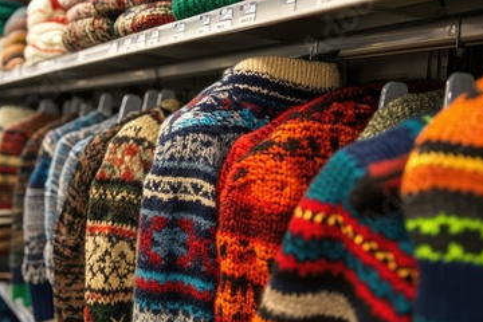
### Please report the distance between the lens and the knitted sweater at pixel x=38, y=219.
Depth: 2.25m.

